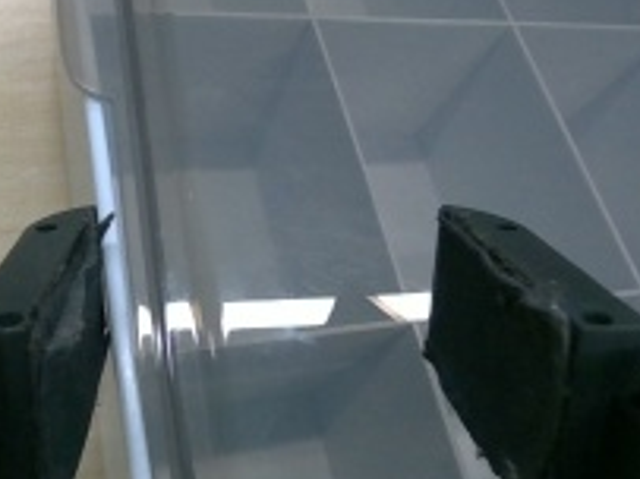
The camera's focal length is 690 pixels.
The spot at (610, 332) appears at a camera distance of 7 cm.
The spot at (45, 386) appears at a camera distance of 7 cm.
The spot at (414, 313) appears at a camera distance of 14 cm.
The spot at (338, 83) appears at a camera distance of 17 cm.
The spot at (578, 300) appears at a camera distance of 8 cm.
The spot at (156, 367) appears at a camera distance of 9 cm.
